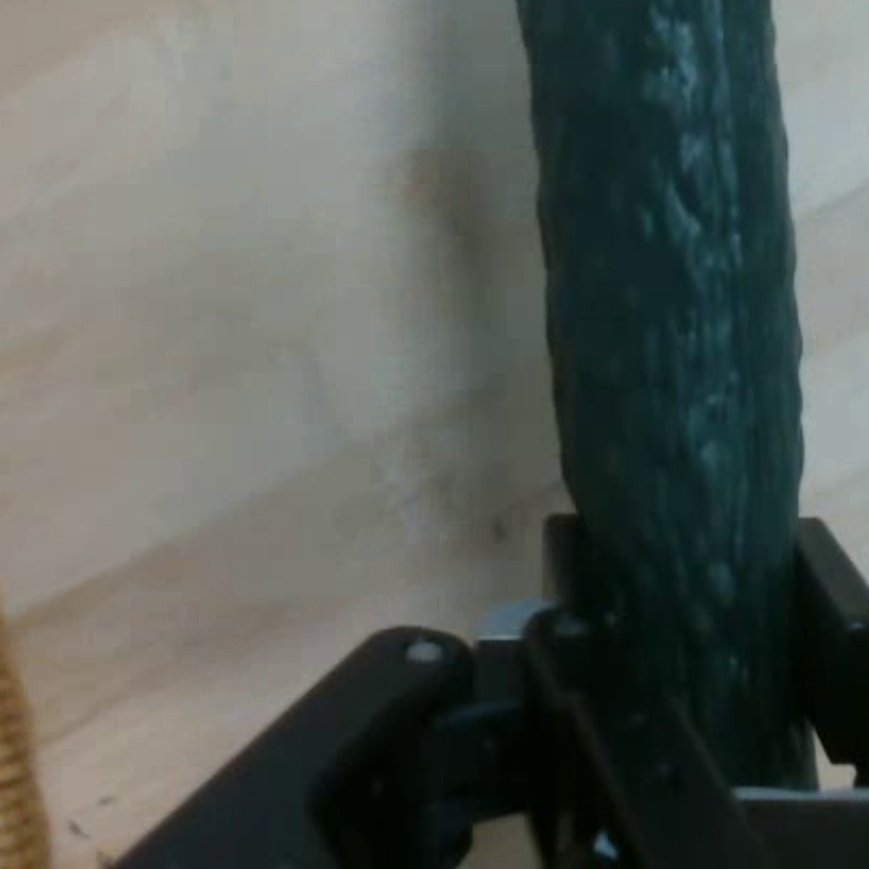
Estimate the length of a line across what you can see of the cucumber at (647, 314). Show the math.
Physical size ≈ 3.1 cm
Edges: (545, 325), (795, 299)
Size in the image = √((795 - 545)² + (325 - 299)²) = 251 px
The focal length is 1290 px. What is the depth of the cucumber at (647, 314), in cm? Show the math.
Depth = focal length · physical size / size in the image = 1290 · 3.1 / 251 = 15.9 cm
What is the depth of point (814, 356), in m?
0.251
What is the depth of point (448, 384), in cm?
25.2
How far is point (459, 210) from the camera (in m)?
0.256
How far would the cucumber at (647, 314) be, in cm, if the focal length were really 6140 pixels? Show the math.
Depth = focal length · physical size / size in the image = 6140 · 3.1 / 251 = 75.8 cm
